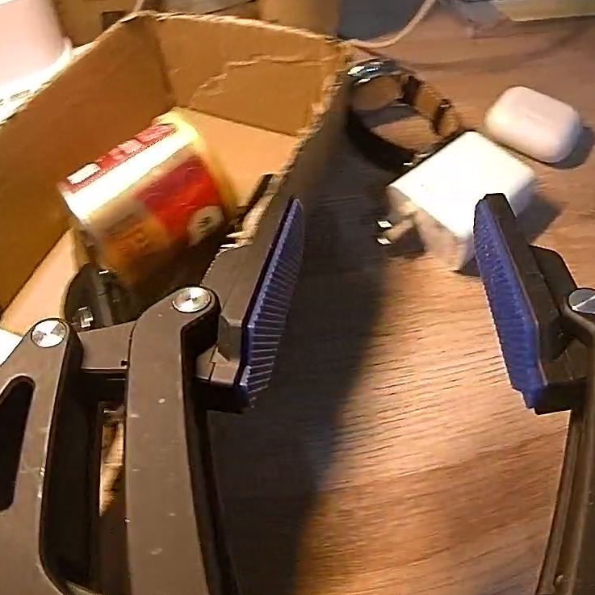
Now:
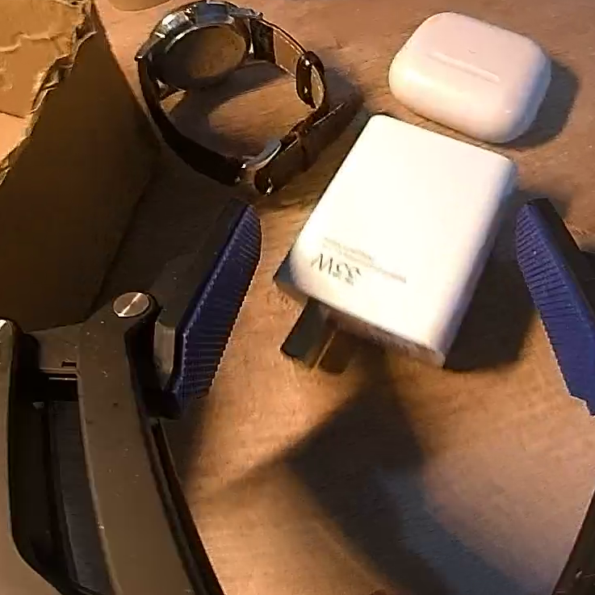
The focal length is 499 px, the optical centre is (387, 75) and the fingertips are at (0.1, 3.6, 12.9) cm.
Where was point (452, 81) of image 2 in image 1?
[524, 126]
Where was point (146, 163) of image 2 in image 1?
[339, 158]
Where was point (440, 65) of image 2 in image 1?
[517, 116]
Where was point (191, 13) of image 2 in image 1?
[376, 66]
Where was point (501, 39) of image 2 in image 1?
[555, 106]
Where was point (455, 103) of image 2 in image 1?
[523, 138]
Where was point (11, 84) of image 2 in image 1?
[223, 90]
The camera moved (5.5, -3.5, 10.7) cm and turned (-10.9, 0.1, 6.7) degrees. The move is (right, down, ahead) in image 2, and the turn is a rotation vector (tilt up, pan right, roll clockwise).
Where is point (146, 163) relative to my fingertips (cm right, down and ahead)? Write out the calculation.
In image 1: (339, 158)
Lens distortion: too large to triangulate
Depth by eye ≈ 14.7 cm
Right of the camera ≈ -7.9 cm
Down from the camera ≈ 2.9 cm
Offset = (right, down, depth) − fingertips = (-7.9, 2.9, 14.7) − (0.1, 3.6, 12.9) = (-8.0, -0.7, 1.8) cm
Between the fingers? no
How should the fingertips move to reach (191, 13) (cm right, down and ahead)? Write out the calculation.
In image 1: (376, 66)
Lens distortion: large, but it has little effect on this depth
Corrected for the turn = (376, 66) rotated by (10.9, -0.1, -6.7) degrees = (368, -29)
Disparity in x = 368 − 191 = 177 px
Pixels from centre = 368 − 387 = -19 px
Depth = (focal length × move right − pixels from centre × move ahead) ÷ disparity = (499 × 5.5 − (-19) × 10.7) ÷ 177 = (2744.5 − (-203.3)) ÷ 177 = 2947.8 ÷ 177 = 16.7 cm
Right of the camera ≈ -6.9 cm
Down from the camera ≈ -2.2 cm
Offset = (right, down, depth) − fingertips = (-6.9, -2.2, 16.7) − (0.1, 3.6, 12.9) = (-7.0, -5.8, 3.8) cm
Between the fingers? no
